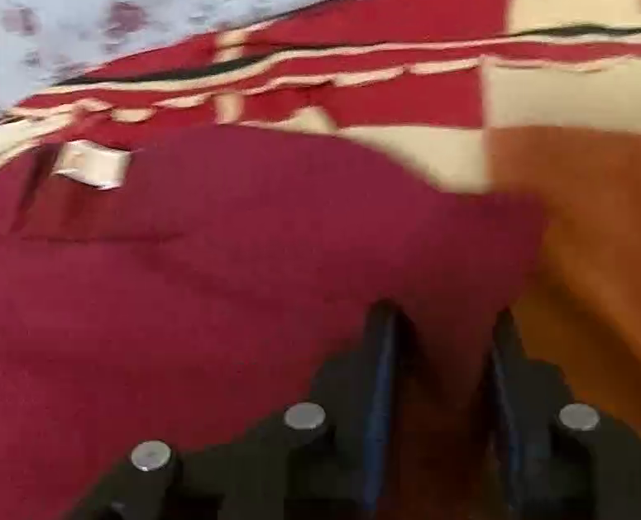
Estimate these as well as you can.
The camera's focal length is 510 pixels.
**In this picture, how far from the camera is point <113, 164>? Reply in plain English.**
Maybe 23.5 centimeters.

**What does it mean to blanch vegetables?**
Boil them briefly, then cool them quickly

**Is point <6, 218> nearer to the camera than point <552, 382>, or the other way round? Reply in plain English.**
Point <552, 382> is nearer.

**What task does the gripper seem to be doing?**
Handling or picking up fabric

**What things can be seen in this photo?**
Maroon cloth with a white tag, red and cream patterned fabric, orange-brown fabric, pale spotted fabric, black gripper fingers

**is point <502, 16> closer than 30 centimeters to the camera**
yes

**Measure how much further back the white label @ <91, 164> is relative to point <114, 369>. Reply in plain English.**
That's about 7.5 centimeters.

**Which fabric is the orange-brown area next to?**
The orange-brown area is next to the maroon cloth.

